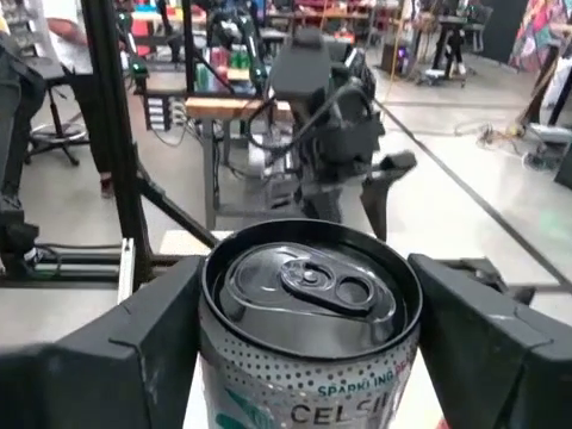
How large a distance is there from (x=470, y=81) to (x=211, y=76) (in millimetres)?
5263

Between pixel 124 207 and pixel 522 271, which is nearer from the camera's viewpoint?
pixel 124 207

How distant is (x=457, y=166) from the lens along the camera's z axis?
3.55 m

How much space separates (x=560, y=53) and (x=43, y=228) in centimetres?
449.6

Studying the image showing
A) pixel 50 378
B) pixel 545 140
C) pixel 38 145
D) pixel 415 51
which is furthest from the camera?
pixel 415 51

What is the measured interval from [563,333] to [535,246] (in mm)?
2859

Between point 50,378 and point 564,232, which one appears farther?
point 564,232

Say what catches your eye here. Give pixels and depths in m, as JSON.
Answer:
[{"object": "dark lid", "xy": [310, 286], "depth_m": 0.093}]

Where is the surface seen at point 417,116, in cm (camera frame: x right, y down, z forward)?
(161.4, -121.2, 481.9)

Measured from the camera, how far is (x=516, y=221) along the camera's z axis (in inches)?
108.35

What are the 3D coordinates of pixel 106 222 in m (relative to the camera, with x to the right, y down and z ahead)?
(-1.120, 0.048, 2.365)

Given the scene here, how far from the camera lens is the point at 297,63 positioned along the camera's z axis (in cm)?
40.1

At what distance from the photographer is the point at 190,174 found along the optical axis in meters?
2.90

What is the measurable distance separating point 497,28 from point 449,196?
4.46 meters

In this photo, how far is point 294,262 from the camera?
101 mm

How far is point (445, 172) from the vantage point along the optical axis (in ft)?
11.18

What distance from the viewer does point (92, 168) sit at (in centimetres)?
300.3

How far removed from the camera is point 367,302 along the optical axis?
9.1 centimetres
